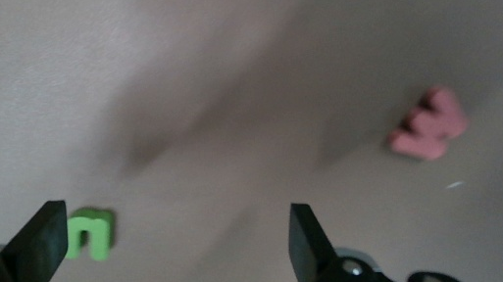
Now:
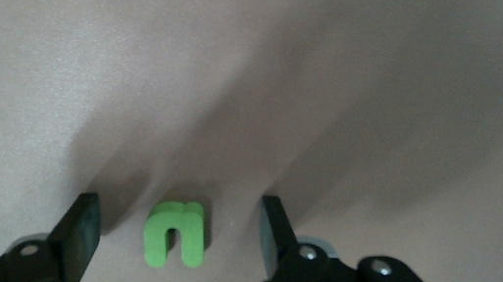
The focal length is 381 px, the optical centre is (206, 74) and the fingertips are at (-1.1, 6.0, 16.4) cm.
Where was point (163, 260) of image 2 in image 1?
[75, 254]
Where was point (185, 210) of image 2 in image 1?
[96, 216]
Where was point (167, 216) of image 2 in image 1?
[81, 221]
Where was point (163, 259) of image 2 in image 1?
[75, 253]
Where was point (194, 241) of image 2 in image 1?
[101, 241]
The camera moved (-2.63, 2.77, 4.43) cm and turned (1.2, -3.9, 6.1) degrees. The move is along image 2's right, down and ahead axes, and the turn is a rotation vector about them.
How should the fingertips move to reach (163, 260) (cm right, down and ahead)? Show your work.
Same point in image 1: (75, 254)
Lens distortion: small
Without the rotation = (75, 254) rotated by (-1.2, 3.9, -6.1) degrees = (122, 272)
Disparity in x = 122 - 163 = -41 px
Pixels from centre = 122 - 206 = -84 px
Depth = (focal length * move right - pixels from centre * move ahead) / disparity = (381 * (-2.63) - (-84) * 4.43) / (-41) = (-1002.03 - (-372.12)) / (-41) = -629.91 / (-41) = 15.4 cm
Right of the camera = (x - centre x) * depth / focal length = (163 - 206) * 15.4 / 381 = -1.7 cm
Down from the camera = (y - centre y) * depth / focal length = (260 - 74) * 15.4 / 381 = 7.5 cm
Offset = (right, down, depth) - fingertips = (-1.7, 7.5, 15.4) - (-1.1, 6.0, 16.4) = (-0.6, 1.5, -1.0) cm
Would closing now pinch that exact spot? maybe
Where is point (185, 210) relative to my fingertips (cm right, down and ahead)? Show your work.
Same point in image 1: (96, 216)
Lens distortion: small
Without the rotation = (96, 216) rotated by (-1.2, 3.9, -6.1) degrees = (139, 232)
Disparity in x = 139 - 185 = -46 px
Pixels from centre = 139 - 206 = -67 px
Depth = (focal length * move right - pixels from centre * move ahead) / disparity = (381 * (-2.63) - (-67) * 4.43) / (-46) = (-1002.03 - (-296.81)) / (-46) = -705.22 / (-46) = 15.3 cm
Right of the camera = (x - centre x) * depth / focal length = (185 - 206) * 15.3 / 381 = -0.8 cm
Down from the camera = (y - centre y) * depth / focal length = (210 - 74) * 15.3 / 381 = 5.5 cm
Offset = (right, down, depth) - fingertips = (-0.8, 5.5, 15.3) - (-1.1, 6.0, 16.4) = (0.3, -0.5, -1.1) cm
Would closing now pinch that exact spot? yes
